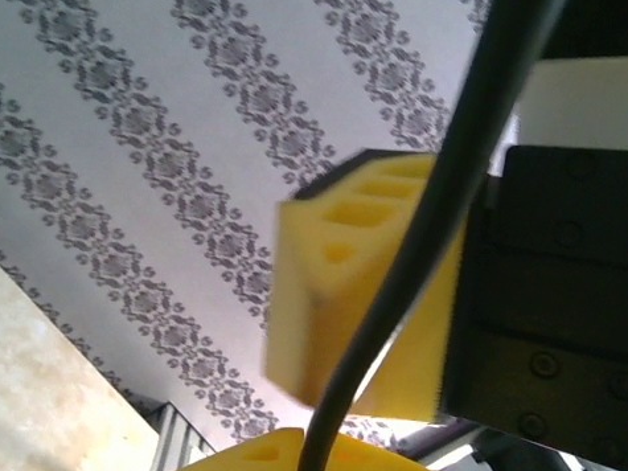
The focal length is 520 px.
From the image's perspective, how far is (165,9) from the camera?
1.836 ft

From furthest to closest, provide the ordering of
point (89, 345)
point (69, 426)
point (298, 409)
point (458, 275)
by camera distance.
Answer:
point (298, 409) > point (89, 345) > point (69, 426) > point (458, 275)

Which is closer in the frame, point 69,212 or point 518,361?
point 518,361

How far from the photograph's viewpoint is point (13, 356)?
1.615ft

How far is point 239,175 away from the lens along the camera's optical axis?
0.618m

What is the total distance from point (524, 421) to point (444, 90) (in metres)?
0.540

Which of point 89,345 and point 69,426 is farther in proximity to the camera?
point 89,345

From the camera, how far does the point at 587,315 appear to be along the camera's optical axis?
11.5cm

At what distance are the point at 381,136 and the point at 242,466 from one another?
1.875ft

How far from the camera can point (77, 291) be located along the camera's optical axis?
640mm

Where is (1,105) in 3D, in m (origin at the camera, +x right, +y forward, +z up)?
(-0.346, 0.572, 0.144)

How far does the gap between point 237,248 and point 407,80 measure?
0.281 m

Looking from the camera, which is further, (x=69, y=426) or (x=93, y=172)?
(x=93, y=172)

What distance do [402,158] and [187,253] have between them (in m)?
0.556

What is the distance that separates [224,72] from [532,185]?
51.5 centimetres

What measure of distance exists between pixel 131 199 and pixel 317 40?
28.1cm

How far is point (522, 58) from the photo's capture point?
0.043 m

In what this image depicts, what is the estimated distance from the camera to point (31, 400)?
1.570ft

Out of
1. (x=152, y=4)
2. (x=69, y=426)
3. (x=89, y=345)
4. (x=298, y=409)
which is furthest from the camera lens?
(x=298, y=409)

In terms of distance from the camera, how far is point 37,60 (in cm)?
56.3

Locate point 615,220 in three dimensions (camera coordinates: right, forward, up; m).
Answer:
(0.064, 0.111, 0.003)

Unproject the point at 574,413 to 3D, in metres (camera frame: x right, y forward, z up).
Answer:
(0.058, 0.115, -0.040)

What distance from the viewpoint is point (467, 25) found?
589 millimetres
